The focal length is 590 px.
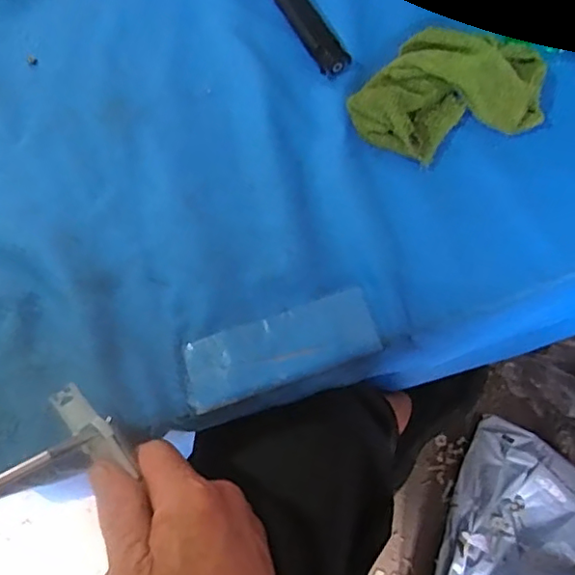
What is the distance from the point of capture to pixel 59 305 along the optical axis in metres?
0.358

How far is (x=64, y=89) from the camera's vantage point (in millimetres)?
421

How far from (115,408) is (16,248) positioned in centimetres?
12.5

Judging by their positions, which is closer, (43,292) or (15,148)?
(43,292)

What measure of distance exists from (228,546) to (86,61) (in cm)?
34.4

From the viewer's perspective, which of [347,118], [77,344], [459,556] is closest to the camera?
[77,344]

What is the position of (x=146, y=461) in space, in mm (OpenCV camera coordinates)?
(-76, 94, 317)

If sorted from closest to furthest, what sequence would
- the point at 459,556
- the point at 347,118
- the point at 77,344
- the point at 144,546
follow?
1. the point at 144,546
2. the point at 77,344
3. the point at 347,118
4. the point at 459,556

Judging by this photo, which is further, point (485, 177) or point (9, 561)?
point (9, 561)

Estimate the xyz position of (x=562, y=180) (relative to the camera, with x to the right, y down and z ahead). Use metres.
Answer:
(0.178, -0.069, 0.380)

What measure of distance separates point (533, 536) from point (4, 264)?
0.820 meters

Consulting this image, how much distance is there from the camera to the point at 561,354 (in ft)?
3.084

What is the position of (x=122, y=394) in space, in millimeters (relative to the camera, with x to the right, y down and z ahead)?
(-95, 61, 338)

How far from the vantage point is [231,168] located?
1.265 feet

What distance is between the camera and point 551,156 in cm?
38.6

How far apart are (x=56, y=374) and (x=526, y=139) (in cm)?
33.1

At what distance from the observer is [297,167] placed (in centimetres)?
38.1

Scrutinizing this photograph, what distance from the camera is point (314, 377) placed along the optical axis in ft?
1.118

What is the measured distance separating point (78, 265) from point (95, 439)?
111mm

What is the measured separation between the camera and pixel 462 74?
1.267 ft

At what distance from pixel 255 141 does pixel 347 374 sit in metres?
0.165

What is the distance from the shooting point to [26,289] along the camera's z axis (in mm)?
362
